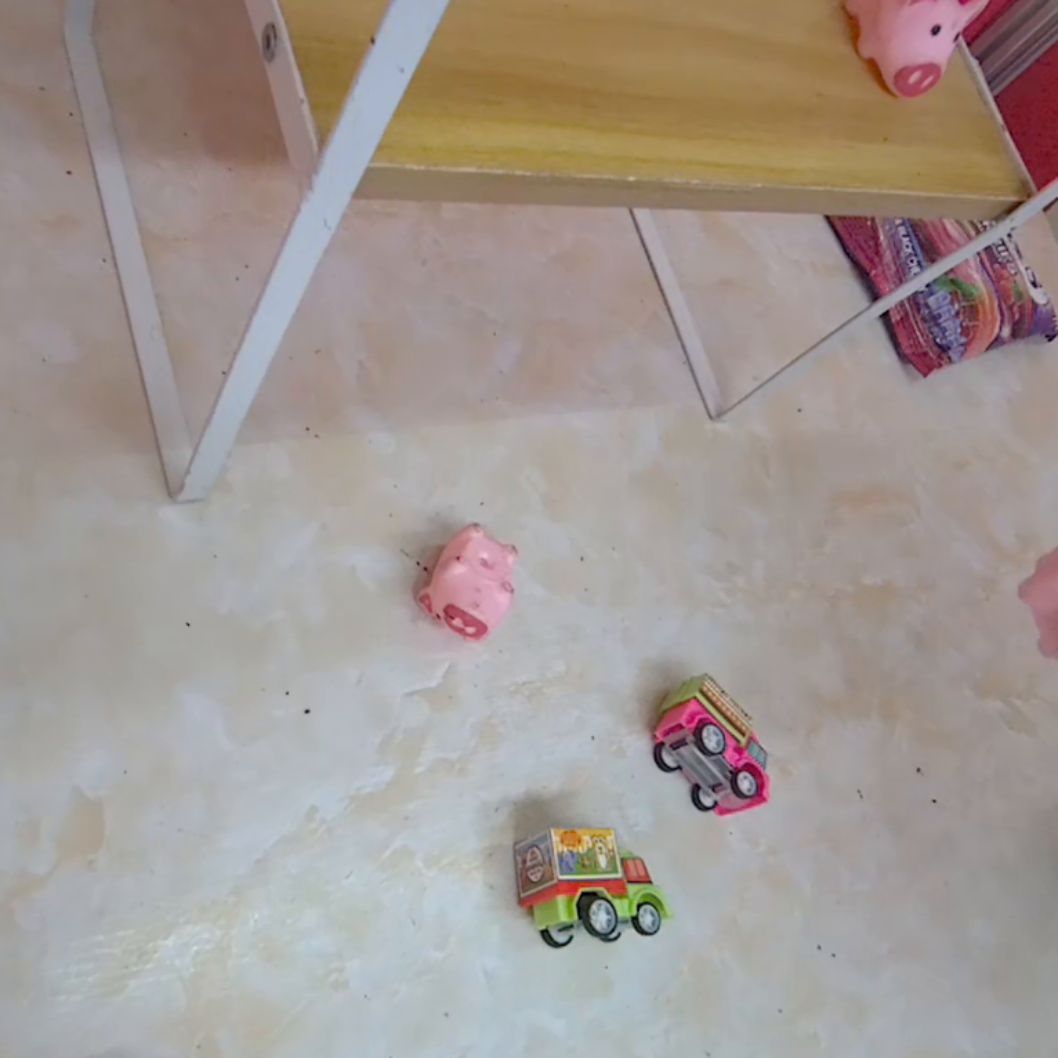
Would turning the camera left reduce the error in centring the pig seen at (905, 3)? no
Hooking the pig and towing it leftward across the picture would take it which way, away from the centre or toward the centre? toward the centre
